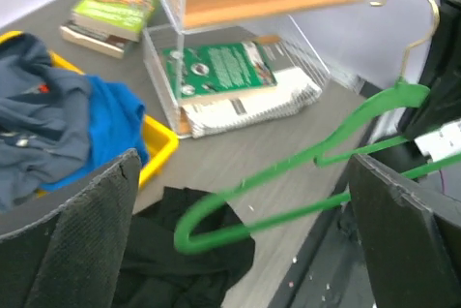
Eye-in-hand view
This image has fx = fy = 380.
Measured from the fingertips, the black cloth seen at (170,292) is 38.8 cm away.
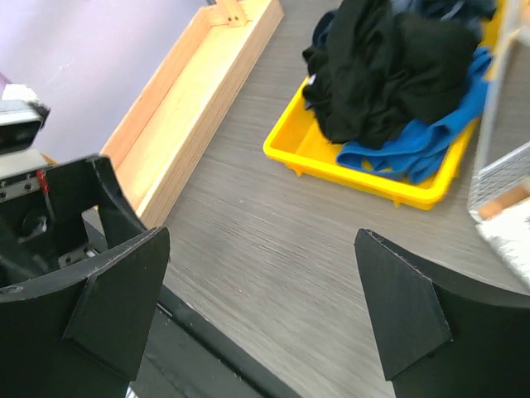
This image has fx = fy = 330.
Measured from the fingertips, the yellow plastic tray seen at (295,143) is 38.0 cm away.
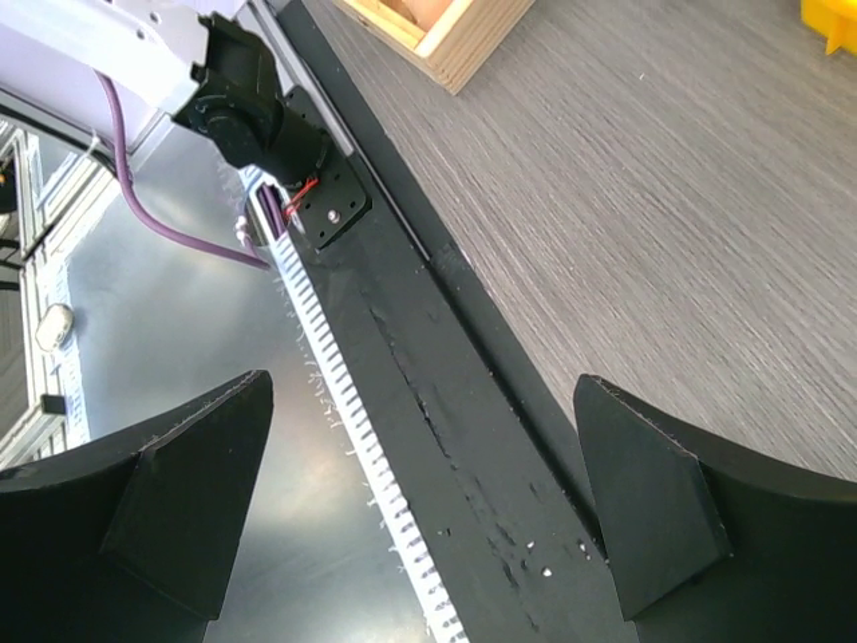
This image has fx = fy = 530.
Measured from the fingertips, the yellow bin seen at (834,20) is 31.2 cm away.
